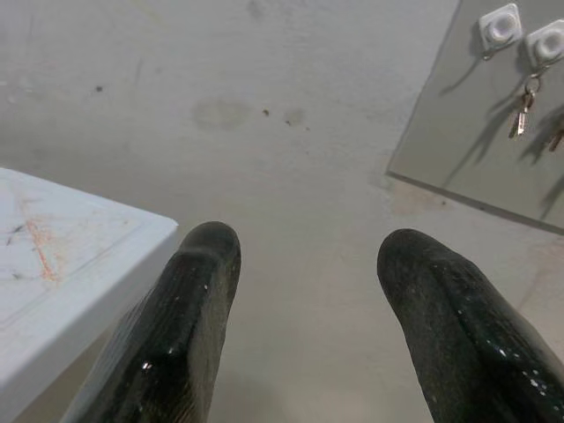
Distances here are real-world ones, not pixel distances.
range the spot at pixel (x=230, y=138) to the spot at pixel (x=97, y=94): 202 mm
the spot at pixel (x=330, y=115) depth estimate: 476 mm
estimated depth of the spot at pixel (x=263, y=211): 535 mm
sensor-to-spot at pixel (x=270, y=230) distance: 544 mm
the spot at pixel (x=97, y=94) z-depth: 504 mm
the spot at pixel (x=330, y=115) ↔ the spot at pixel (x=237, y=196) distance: 178 mm
